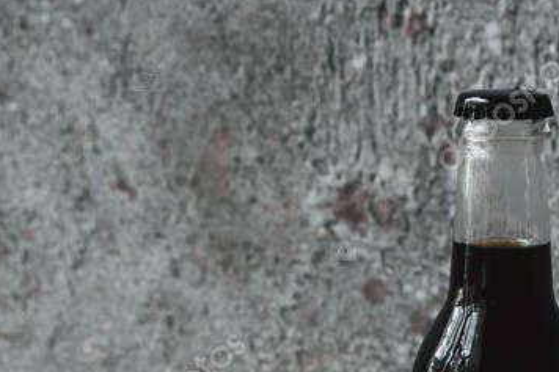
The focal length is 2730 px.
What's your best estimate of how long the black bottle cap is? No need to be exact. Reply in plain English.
Looks like 33 mm.
